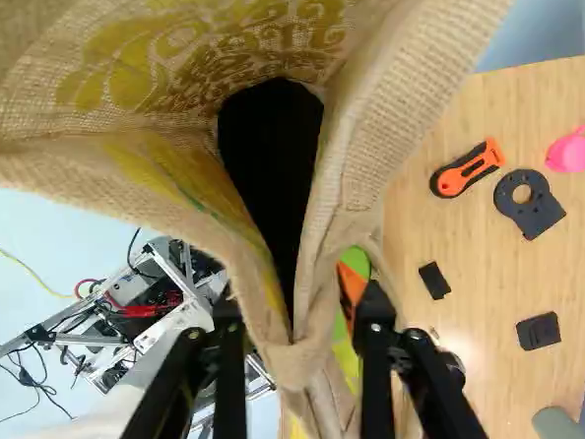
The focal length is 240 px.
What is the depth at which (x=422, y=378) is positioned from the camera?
9.9cm

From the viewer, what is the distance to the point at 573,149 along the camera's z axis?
306 millimetres

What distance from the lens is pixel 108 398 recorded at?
1.453 ft

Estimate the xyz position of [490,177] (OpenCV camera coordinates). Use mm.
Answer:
(294, -62, 337)

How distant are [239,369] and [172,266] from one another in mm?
539

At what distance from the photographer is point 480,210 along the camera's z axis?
13.68 inches

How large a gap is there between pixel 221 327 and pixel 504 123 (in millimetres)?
445

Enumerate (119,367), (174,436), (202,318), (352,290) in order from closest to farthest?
(174,436) < (352,290) < (202,318) < (119,367)

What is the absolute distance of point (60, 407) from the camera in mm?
1329

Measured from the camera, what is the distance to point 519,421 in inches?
16.15

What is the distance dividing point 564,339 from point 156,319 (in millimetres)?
989

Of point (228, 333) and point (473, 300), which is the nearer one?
point (228, 333)

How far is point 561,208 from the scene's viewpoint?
32.2cm

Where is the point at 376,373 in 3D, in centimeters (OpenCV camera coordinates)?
(3.7, 6.7, 9.8)

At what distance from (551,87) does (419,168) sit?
21.1cm

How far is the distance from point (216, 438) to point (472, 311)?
0.453 meters

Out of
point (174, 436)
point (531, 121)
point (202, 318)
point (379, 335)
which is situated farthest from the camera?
point (202, 318)

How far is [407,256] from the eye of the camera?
0.377 m

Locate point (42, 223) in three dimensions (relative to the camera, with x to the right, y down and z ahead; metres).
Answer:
(-1.330, 0.025, 1.286)

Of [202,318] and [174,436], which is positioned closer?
[174,436]

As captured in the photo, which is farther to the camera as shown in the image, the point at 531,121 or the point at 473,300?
the point at 473,300

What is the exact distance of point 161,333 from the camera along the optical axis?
64.5 cm

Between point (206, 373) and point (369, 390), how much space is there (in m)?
0.080
